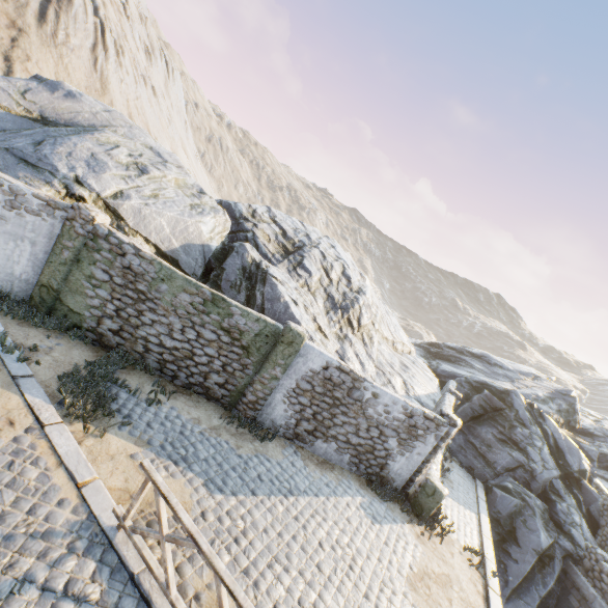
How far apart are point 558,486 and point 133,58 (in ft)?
172

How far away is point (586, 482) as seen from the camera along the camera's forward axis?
17.0m

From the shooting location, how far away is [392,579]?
7.60 m

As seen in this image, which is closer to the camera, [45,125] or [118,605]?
[118,605]

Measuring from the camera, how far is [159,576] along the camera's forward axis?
4721 mm

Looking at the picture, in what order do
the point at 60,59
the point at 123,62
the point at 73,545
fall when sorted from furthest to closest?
the point at 123,62 → the point at 60,59 → the point at 73,545

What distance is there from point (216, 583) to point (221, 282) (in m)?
8.82

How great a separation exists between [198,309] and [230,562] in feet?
19.0

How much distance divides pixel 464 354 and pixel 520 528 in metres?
15.5

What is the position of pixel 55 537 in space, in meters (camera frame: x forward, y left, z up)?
(4.65, 3.57, -3.37)

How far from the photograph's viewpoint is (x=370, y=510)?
31.0 ft

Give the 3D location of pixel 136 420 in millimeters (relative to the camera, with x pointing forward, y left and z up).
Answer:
(7492, 3842, -2686)

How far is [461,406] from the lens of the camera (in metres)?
20.3

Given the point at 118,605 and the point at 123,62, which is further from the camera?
the point at 123,62

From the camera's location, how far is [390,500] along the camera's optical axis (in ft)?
33.3

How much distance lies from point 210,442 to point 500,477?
50.0ft

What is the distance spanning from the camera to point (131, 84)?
34.9 metres

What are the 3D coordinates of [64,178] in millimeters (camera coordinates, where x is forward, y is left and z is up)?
(9286, 6739, 3507)

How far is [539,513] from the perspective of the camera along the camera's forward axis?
15.0m

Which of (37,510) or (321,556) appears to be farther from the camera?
(321,556)

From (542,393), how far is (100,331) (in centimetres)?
2611

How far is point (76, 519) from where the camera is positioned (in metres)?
5.01

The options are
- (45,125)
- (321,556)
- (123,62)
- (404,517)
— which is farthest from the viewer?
(123,62)
